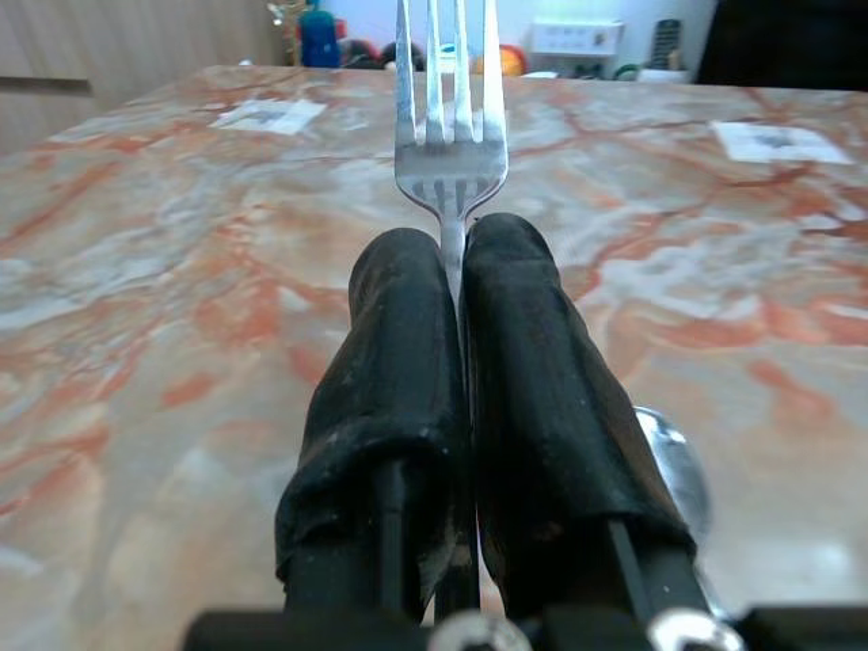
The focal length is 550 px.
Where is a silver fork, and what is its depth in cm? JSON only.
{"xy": [450, 175], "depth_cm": 11.8}
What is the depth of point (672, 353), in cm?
28.5
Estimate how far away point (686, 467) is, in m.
0.205
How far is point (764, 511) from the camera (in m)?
0.209
